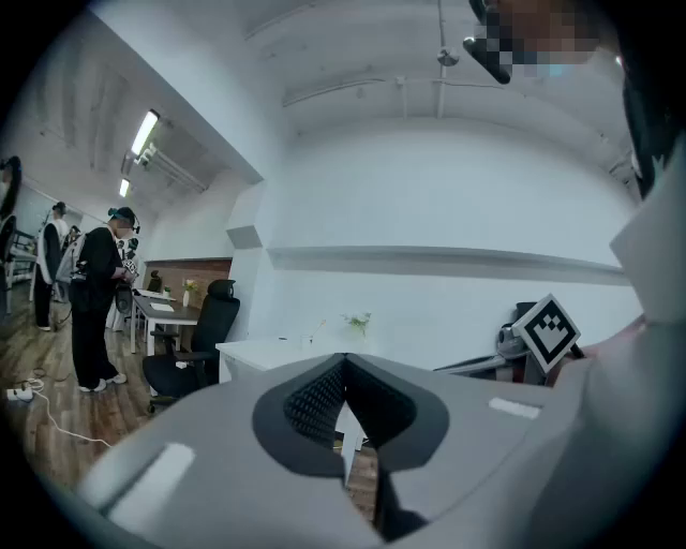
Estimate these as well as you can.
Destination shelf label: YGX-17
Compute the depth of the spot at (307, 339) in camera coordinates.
0.92 metres
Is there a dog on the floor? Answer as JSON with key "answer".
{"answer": "no"}
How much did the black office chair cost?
Can't tell from the photo.
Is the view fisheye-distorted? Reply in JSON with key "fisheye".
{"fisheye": true}
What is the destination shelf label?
The destination shelf label is YGX-17.
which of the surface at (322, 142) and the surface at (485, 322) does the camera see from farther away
The surface at (322, 142)
